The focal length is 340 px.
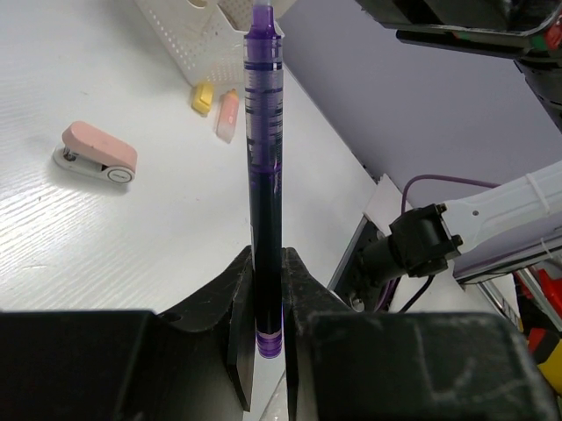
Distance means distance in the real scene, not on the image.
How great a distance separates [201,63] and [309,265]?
0.970 ft

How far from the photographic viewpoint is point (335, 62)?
704 mm

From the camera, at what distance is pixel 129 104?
0.374 meters

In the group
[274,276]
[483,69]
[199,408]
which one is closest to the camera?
[199,408]

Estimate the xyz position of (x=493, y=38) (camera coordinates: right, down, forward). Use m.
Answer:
(0.057, -0.048, 0.092)

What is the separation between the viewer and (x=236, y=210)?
412mm

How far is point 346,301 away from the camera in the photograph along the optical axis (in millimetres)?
465

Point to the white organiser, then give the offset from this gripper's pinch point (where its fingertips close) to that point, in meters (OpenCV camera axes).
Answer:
(195, 39), offset (-0.102, -0.231, 0.268)

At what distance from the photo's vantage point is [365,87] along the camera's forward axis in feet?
2.301

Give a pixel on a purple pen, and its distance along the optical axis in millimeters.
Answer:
(263, 149), 90 millimeters

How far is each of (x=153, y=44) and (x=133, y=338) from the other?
1.627 ft

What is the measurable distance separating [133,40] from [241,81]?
0.166 metres

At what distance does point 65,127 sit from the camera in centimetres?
31.1

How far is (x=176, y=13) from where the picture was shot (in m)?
0.399

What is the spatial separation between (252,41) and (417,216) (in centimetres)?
41.4

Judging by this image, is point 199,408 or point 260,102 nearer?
point 199,408

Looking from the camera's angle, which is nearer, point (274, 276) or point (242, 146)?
point (274, 276)

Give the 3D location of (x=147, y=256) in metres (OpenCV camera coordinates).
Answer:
(-0.123, 0.037, 0.310)

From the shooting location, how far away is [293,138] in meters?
0.578
